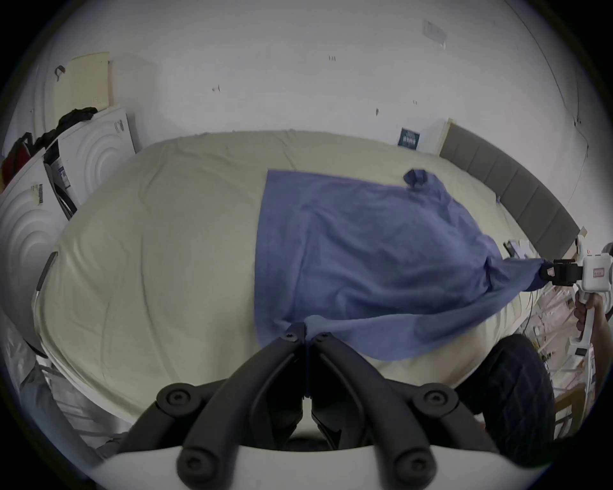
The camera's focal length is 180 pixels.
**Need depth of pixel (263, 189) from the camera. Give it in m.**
0.400 m

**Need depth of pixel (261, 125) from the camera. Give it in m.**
0.893 m

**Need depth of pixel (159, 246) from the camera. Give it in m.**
0.260 m

